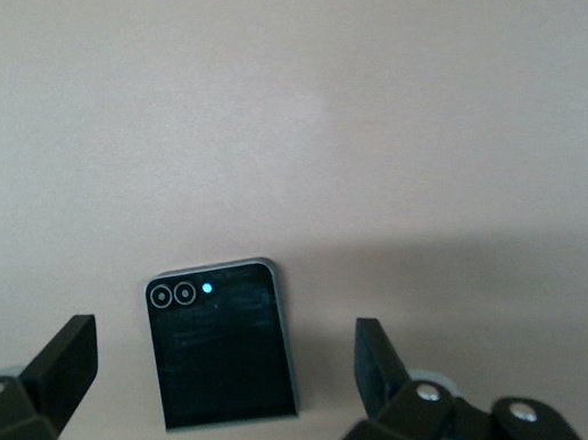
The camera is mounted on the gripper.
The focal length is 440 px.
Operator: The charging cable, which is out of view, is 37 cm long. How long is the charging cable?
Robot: The charging cable is 37 cm long.
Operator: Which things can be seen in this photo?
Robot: A phone, gripper jaws and a pale surface.
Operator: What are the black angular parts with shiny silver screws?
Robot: They are the jaws of a gripper.
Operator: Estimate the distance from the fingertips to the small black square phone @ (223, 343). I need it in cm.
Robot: 7.8
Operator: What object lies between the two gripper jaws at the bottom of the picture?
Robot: It is a folded flip-style phone.
